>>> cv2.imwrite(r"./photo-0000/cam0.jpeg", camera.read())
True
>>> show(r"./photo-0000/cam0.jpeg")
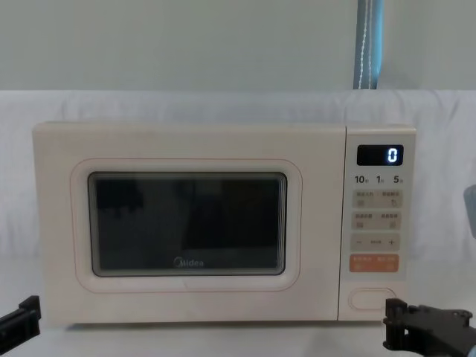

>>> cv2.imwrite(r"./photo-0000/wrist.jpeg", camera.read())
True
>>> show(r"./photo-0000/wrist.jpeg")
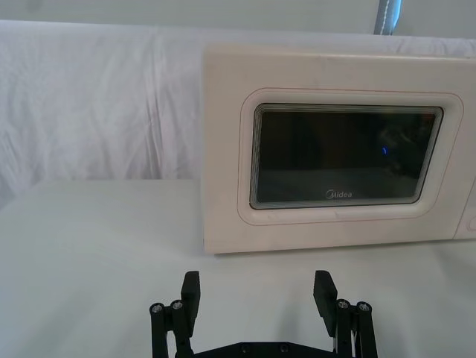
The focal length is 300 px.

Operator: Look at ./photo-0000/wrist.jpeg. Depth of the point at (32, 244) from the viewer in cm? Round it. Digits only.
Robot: 40
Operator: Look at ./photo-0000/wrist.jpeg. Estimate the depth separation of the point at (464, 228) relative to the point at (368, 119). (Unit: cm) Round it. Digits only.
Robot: 8
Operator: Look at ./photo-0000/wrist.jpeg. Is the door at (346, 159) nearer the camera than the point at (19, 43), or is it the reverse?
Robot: door at (346, 159)
